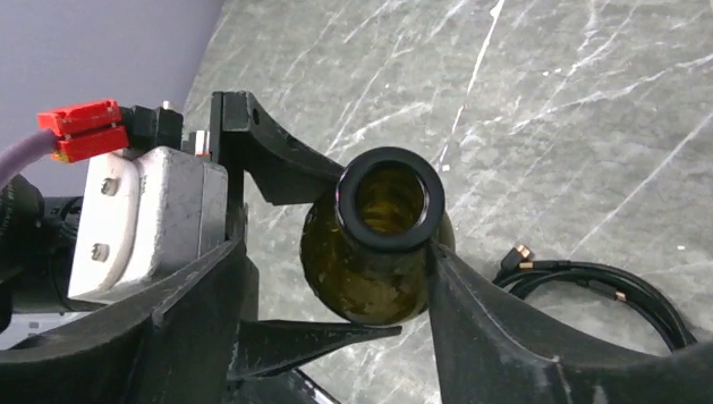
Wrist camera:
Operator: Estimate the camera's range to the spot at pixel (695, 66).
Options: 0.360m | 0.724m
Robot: 0.360m
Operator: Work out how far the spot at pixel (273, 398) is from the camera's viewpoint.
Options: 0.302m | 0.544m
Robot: 0.544m
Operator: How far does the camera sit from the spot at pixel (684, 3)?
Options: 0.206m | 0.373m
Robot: 0.373m
